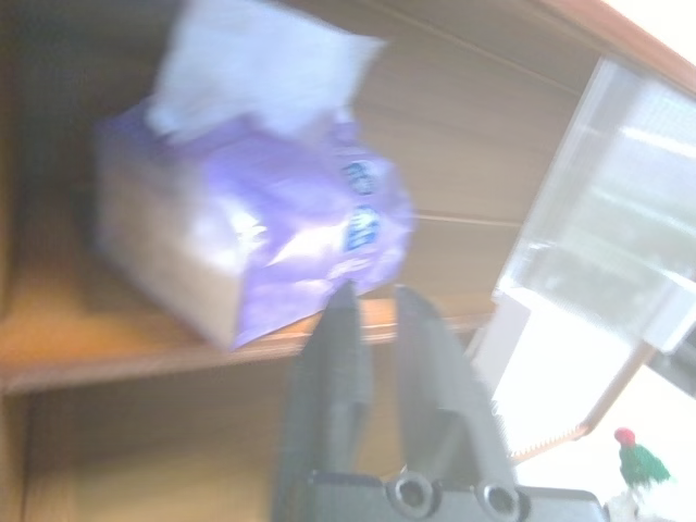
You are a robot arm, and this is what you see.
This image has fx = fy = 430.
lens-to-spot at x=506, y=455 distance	6.7 centimeters
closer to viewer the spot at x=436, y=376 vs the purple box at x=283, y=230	the spot at x=436, y=376
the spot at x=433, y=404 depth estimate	7.5 centimeters
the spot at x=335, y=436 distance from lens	6.5 centimeters
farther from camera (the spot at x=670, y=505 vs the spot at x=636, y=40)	the spot at x=670, y=505
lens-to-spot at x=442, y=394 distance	7.5 centimeters
